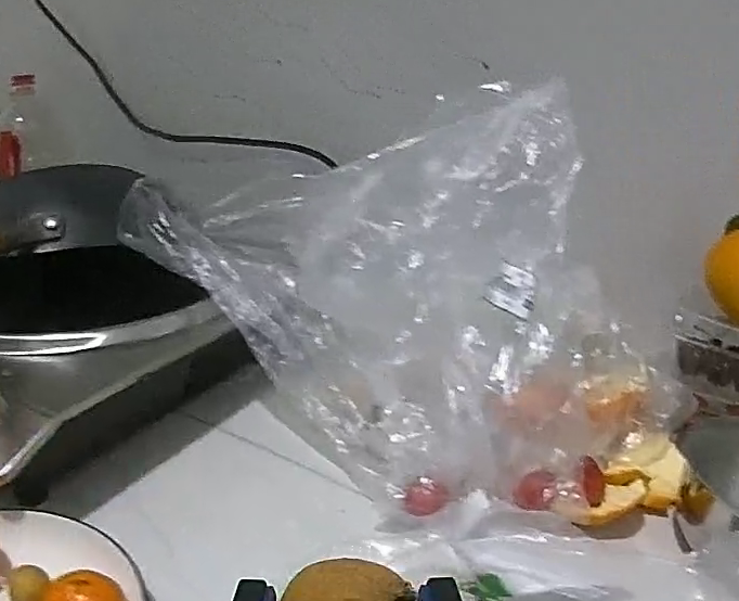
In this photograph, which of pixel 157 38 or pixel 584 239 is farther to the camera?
pixel 157 38

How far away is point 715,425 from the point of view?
1.419 ft

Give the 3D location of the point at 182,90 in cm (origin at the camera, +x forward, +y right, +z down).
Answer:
(76.4, -22.1, -26.2)

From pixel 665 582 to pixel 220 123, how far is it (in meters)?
0.68

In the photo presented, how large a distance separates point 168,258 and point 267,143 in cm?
25.8

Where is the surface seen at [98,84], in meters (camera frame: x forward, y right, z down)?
(0.797, -0.347, -0.297)

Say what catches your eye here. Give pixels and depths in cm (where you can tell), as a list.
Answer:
- wok [98,203]: 57.2 cm
- crumpled clear bag [419,289]

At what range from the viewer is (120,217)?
1.774 ft

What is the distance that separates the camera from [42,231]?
20.81 inches

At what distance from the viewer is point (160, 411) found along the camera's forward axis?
19.96 inches

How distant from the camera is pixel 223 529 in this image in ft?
1.28

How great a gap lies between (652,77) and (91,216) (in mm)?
540

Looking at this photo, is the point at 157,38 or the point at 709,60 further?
the point at 157,38

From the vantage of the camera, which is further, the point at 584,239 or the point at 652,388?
the point at 584,239

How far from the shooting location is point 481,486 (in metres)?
0.40

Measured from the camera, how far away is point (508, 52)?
0.63 m

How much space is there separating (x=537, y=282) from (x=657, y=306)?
28.5 centimetres

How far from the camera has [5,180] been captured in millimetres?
585
